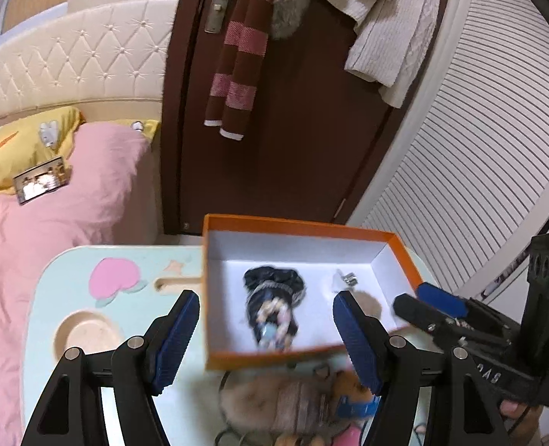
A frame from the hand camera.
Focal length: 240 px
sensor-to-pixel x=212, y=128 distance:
0.69 m
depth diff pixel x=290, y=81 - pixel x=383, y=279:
0.32 m
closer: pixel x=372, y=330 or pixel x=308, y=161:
pixel x=372, y=330
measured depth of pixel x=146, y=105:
0.59 m
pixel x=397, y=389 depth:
0.05 m
